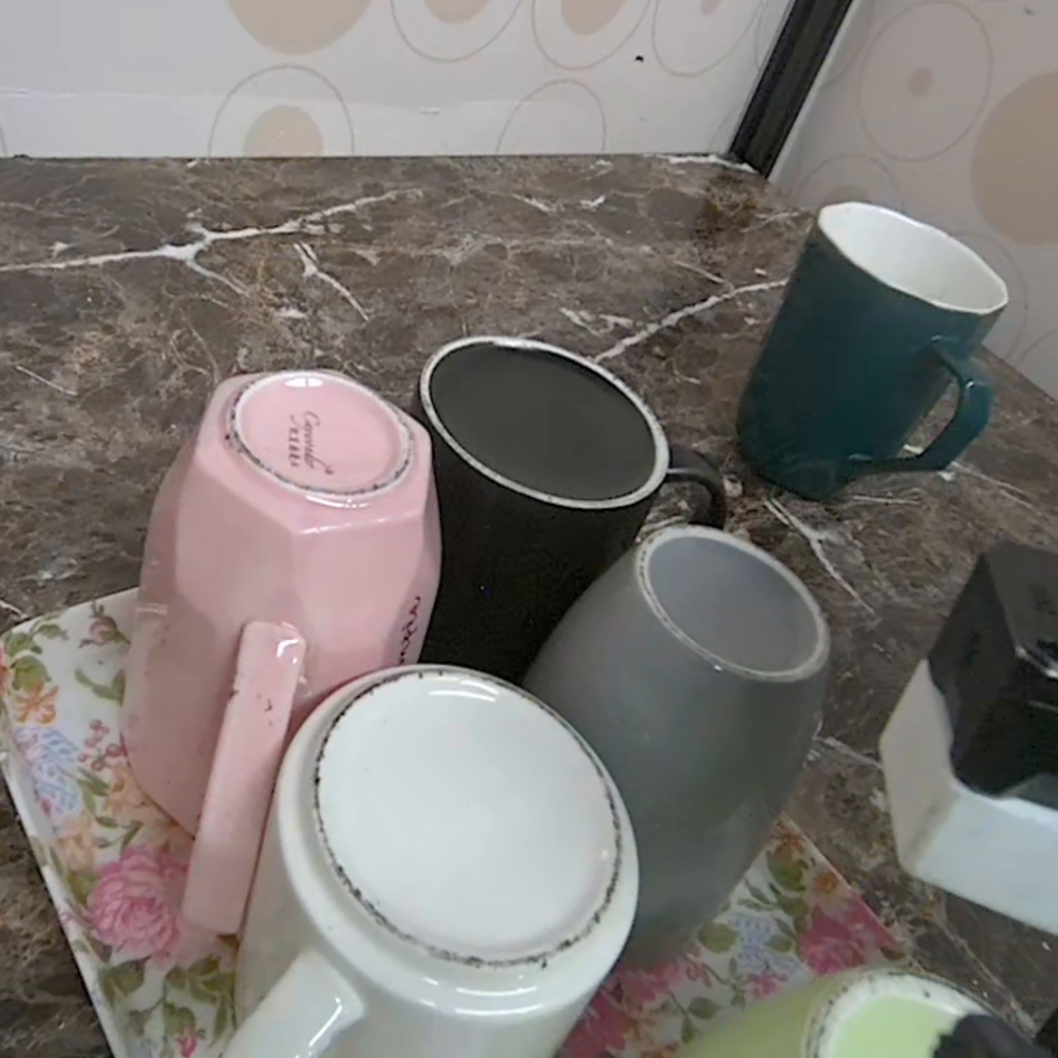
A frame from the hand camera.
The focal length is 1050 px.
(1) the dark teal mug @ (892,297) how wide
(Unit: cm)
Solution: Maybe 9.5 cm.
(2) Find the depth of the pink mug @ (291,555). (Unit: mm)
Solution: 242 mm, roughly.
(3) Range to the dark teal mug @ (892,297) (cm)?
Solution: 42.5 cm.
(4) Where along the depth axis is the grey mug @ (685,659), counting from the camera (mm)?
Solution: Estimated at 255 mm.
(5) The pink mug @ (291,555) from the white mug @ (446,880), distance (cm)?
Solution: Just about 7.5 cm.
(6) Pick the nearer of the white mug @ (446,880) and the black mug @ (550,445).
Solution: the white mug
